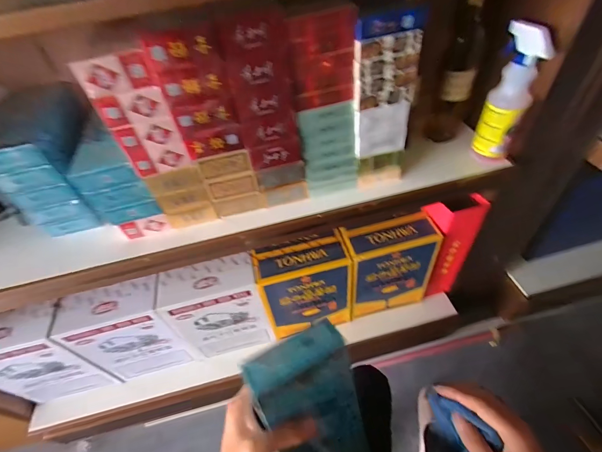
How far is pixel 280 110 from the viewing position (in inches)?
19.42

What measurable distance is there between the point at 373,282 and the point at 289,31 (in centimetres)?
65.4

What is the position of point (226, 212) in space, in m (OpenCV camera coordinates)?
(-0.150, -0.026, 0.624)

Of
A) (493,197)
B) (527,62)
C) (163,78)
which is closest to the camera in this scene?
(163,78)

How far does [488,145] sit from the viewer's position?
625mm

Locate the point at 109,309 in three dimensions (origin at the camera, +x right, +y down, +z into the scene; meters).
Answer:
(-0.455, 0.198, 0.744)

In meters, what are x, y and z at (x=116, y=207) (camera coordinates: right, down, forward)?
(-0.320, -0.032, 0.542)

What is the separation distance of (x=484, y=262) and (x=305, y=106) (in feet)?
3.242

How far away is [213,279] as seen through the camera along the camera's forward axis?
2.520 feet

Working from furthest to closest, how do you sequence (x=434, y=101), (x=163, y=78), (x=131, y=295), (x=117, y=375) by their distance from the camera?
(x=117, y=375), (x=131, y=295), (x=434, y=101), (x=163, y=78)

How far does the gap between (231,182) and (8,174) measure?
356 millimetres

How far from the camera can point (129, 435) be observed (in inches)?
39.85

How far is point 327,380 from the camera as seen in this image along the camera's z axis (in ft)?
0.966

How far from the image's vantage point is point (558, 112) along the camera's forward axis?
64.7cm

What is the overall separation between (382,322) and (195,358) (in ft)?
1.985

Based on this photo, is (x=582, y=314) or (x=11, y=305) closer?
(x=11, y=305)

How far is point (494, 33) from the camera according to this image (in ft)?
2.052

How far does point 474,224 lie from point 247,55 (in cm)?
70.3

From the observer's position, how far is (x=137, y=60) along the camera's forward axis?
394mm

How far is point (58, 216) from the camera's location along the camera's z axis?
591 millimetres

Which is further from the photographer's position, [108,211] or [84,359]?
[84,359]

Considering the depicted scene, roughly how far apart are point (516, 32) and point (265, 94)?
1.411 ft

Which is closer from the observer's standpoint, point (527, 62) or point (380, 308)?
point (527, 62)
